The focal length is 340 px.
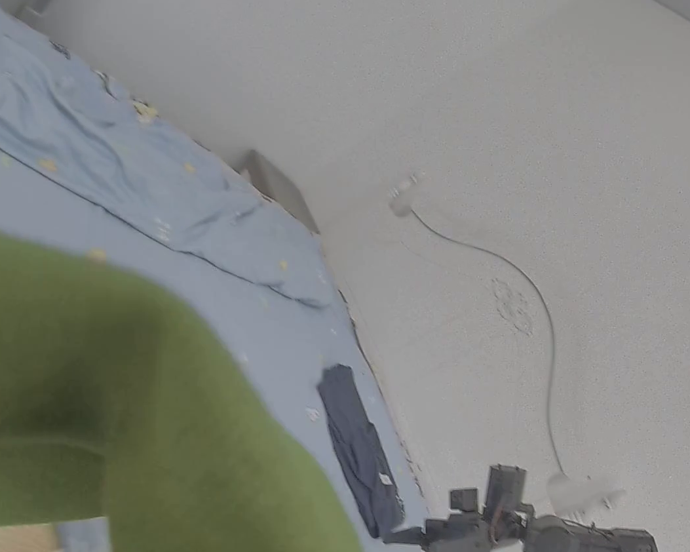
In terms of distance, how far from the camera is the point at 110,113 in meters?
0.593

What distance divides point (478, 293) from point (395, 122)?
99.8 cm

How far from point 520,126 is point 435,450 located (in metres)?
1.323

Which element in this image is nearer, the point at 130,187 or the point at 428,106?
the point at 130,187

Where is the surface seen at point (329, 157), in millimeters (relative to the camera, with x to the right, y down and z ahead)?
(-76, -670, 1895)

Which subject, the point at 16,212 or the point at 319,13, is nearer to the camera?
the point at 16,212

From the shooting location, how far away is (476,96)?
1.532 metres

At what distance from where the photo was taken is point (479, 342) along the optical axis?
45.05 inches

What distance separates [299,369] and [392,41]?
157.0 cm

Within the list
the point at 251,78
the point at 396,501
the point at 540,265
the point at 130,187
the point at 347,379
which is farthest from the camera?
the point at 251,78

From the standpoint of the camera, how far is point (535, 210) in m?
1.218

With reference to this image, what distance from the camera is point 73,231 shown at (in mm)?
401

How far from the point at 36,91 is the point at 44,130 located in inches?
3.22

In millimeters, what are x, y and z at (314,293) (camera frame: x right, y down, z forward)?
(-91, 52, 1034)

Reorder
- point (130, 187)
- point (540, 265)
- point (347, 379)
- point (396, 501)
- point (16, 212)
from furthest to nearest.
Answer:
point (540, 265)
point (347, 379)
point (396, 501)
point (130, 187)
point (16, 212)

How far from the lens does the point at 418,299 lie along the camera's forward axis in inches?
51.51

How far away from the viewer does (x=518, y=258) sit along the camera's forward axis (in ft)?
3.895

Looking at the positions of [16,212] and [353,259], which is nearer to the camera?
[16,212]

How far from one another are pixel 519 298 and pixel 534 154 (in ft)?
1.982

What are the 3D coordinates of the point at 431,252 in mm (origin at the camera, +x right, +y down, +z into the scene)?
(342, -97, 1355)

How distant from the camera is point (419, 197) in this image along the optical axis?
4.859 feet

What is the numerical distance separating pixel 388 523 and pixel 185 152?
1.005 metres

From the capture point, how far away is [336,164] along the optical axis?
1.826 meters
